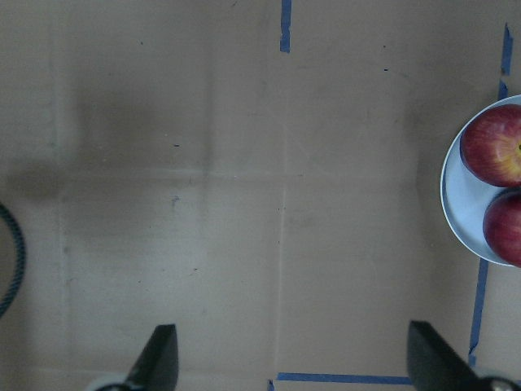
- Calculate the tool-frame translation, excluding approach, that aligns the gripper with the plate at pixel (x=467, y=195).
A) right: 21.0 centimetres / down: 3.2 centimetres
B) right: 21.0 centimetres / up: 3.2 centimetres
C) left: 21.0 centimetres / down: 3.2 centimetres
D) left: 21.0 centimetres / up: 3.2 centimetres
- B
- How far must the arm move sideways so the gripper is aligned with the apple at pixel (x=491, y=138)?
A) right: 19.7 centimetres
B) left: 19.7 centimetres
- A
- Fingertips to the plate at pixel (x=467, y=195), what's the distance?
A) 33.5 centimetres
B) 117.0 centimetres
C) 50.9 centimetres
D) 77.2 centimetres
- A
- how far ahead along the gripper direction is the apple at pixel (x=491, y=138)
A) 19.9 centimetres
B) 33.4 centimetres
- A
